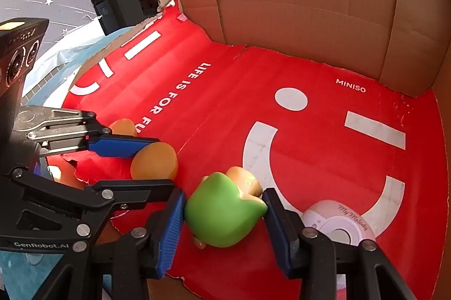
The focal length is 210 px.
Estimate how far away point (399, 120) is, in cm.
14.8
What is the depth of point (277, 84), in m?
0.199
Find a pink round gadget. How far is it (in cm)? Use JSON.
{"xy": [338, 222], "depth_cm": 9.0}
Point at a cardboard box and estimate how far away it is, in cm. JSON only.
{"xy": [307, 1], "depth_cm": 16.5}
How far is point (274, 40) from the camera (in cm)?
22.7
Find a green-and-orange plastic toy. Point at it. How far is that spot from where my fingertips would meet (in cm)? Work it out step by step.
Where the fingertips would meet: pixel (224, 198), depth: about 12.9 cm
Green-and-orange plastic toy: pixel (223, 216), depth: about 9.9 cm
Forward = object depth - fingertip depth = 9.9 - 12.9 = -3.0 cm
Right of the fingertips: about -0.1 cm
Down from the fingertips: about 0.1 cm
Total distance = sqrt(forward^2 + right^2 + down^2) = sqrt((-3.0)^2 + (-0.1)^2 + 0.1^2) = 3.0 cm
